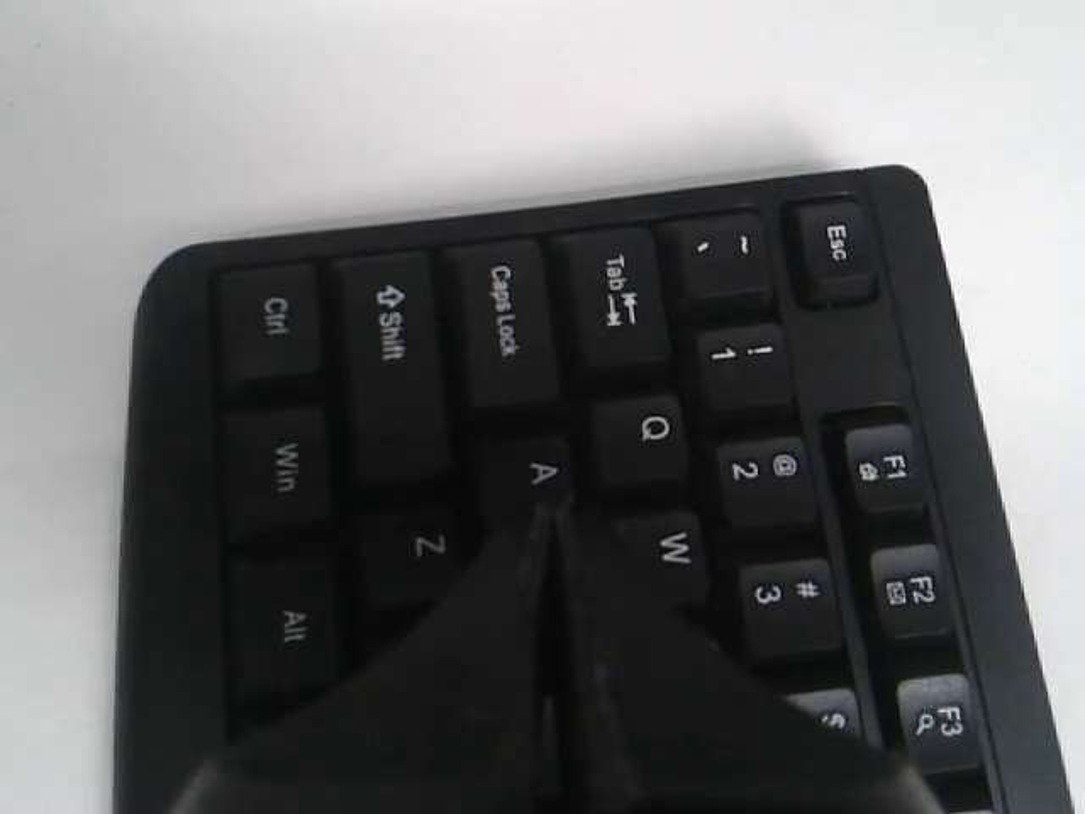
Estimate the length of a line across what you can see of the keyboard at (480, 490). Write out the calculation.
Physical span ≈ 14.0 cm
Opposite edges: (126, 490), (995, 490)
Apparent span = 995 − 126 = 869 px
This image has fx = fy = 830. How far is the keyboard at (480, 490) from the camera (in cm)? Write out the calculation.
Depth = focal length × physical span / apparent span = 830 × 14.0 / 869 = 13.4 cm
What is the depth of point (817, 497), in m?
0.13
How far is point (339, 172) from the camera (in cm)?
16.4
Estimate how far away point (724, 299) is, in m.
0.14
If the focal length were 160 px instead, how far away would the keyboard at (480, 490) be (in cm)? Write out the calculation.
Depth = focal length × physical span / apparent span = 160 × 14.0 / 869 = 2.6 cm
